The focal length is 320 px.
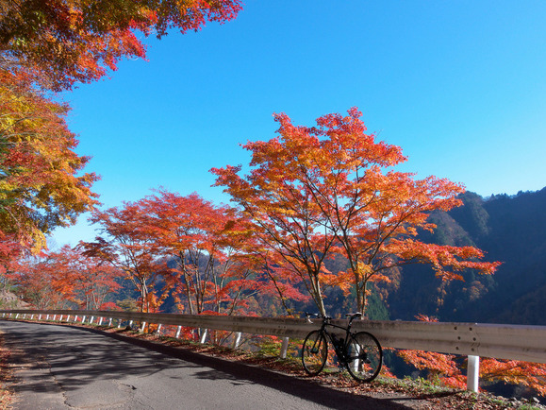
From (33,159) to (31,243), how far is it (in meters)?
4.13

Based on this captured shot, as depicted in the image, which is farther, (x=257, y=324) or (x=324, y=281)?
(x=324, y=281)

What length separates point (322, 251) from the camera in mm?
13593

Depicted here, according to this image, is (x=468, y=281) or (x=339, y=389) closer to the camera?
(x=339, y=389)

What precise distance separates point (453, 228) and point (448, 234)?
7.48 metres

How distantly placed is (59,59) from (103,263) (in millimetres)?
19263

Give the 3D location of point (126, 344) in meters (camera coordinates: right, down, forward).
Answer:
(-3.96, 3.78, 8.73)

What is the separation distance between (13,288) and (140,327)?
49556 mm

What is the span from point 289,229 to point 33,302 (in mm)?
44706

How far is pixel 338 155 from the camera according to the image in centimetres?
886

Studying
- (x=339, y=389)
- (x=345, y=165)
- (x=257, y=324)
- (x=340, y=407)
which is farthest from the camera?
(x=345, y=165)

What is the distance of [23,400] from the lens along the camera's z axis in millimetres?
3873

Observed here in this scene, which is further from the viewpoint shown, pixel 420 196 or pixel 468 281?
pixel 468 281

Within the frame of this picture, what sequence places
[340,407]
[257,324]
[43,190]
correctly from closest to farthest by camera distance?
[340,407] < [257,324] < [43,190]

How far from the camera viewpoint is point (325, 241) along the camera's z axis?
12336 mm

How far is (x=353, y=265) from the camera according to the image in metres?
10.6

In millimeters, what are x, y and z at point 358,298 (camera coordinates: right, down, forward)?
(3078, 3350, 11186)

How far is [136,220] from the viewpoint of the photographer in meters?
18.0

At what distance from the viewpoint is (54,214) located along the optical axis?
46.2ft

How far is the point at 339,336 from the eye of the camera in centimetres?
484

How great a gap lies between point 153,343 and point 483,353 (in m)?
8.33

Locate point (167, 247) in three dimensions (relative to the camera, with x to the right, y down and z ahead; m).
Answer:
(-5.27, 2.11, 16.03)

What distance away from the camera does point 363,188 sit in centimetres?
937
